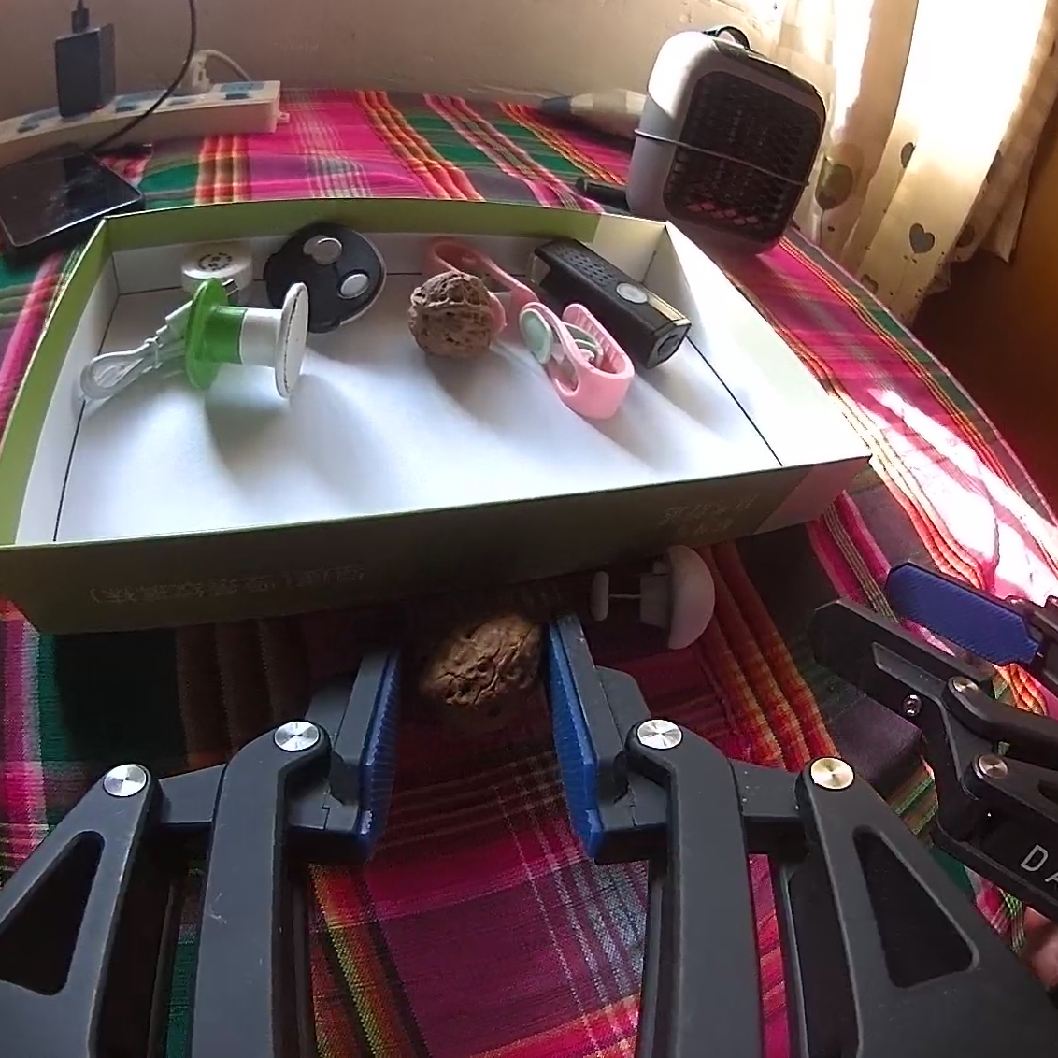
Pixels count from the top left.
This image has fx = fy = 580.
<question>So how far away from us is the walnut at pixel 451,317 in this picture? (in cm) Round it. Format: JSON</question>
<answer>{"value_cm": 17}</answer>
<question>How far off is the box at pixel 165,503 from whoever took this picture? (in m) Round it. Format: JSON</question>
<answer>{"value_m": 0.14}</answer>
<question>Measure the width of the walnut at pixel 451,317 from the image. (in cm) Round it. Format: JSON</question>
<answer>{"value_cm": 3}</answer>
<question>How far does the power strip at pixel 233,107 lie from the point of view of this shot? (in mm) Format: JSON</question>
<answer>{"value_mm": 309}</answer>
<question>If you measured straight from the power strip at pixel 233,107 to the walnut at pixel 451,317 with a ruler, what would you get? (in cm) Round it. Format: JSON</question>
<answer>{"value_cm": 29}</answer>
